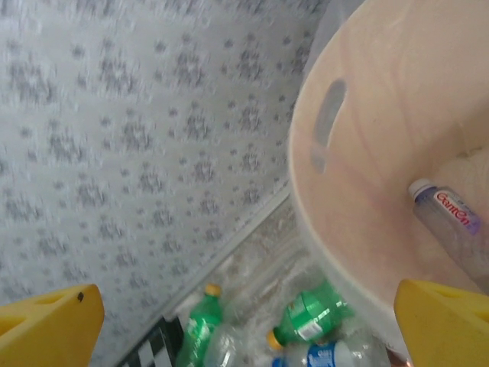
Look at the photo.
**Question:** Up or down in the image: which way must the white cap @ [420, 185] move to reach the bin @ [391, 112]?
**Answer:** up

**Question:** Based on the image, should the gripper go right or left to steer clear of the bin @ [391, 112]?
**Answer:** left

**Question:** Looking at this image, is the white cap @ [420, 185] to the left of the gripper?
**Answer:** no

